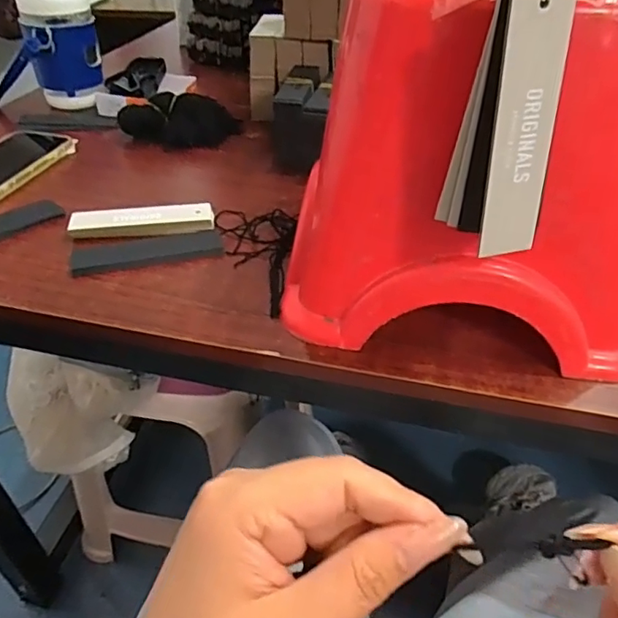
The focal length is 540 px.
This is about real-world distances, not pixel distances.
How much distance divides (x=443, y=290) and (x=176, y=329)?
0.618 ft

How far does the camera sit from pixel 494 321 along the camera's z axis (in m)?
0.408

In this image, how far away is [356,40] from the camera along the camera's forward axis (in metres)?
0.322

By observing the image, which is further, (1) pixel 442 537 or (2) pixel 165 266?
(2) pixel 165 266

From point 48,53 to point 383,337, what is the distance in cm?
61.9

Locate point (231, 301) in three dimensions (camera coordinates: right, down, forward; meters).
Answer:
(-0.061, -0.006, 0.432)

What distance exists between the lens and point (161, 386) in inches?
28.63

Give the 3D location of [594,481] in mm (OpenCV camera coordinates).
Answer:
(564, 339, 1075)

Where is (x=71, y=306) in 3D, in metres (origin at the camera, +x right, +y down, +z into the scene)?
(-0.182, -0.002, 0.416)

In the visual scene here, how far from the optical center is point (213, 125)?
685mm

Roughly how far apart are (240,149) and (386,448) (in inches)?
28.22

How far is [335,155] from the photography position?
1.163 feet

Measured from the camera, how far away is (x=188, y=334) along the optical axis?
391 millimetres

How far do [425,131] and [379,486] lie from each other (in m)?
0.217

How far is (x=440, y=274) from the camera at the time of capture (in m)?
0.340

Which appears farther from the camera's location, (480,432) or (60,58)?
(480,432)

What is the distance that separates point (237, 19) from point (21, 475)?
96.9 centimetres

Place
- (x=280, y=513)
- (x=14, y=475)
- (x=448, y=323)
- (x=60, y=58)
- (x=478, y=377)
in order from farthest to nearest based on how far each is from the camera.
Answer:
1. (x=14, y=475)
2. (x=60, y=58)
3. (x=448, y=323)
4. (x=478, y=377)
5. (x=280, y=513)

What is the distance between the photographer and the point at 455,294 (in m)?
0.345

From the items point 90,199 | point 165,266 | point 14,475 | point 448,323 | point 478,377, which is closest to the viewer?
point 478,377

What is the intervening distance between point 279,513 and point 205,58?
93.5 centimetres

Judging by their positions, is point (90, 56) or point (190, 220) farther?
point (90, 56)

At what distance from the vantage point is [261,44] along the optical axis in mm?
696
